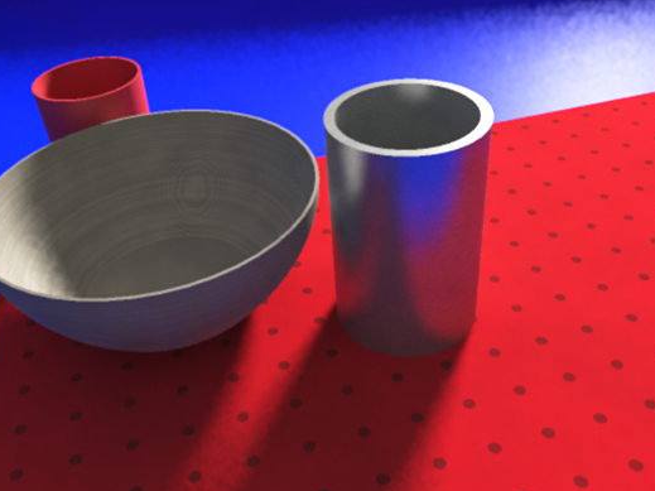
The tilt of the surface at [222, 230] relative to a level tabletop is 45°.
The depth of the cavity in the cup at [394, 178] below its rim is 10.5 cm.
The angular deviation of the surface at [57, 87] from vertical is 1°.
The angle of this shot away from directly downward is 53°.
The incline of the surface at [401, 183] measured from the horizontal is 90°.
